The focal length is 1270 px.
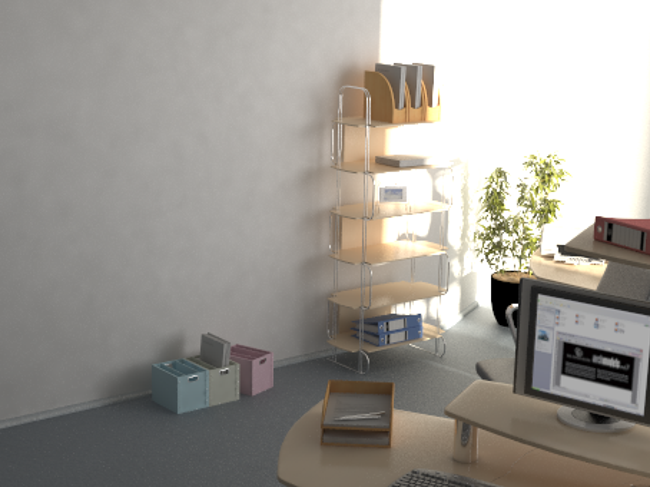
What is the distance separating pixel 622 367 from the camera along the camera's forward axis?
3.70 metres

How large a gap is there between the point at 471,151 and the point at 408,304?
1091 mm

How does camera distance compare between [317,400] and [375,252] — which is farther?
[375,252]

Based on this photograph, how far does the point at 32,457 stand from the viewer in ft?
19.0

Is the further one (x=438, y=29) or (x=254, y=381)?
(x=438, y=29)

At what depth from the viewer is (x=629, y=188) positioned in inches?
316

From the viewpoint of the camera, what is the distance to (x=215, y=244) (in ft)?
22.1

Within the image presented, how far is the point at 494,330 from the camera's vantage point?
25.9 feet

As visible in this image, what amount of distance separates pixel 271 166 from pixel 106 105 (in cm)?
104

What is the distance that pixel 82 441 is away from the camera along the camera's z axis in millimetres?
5984

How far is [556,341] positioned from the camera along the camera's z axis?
3824mm

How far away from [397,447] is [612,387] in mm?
730

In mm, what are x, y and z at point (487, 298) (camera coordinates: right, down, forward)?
(1104, 374, 8562)

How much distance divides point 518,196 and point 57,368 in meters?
3.17

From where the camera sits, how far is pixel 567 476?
3833 mm

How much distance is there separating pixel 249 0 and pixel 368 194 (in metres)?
1.37

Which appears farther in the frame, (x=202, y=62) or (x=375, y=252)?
(x=375, y=252)

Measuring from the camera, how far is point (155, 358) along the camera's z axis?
6627 millimetres

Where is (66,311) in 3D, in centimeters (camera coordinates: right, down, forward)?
(-125, 33, 626)

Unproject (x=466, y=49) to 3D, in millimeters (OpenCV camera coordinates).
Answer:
(855, -1172, 7673)

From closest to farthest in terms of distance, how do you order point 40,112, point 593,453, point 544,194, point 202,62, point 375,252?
point 593,453
point 40,112
point 202,62
point 375,252
point 544,194

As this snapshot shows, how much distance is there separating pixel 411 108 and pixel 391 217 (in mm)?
601

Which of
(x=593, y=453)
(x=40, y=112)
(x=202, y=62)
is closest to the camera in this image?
(x=593, y=453)
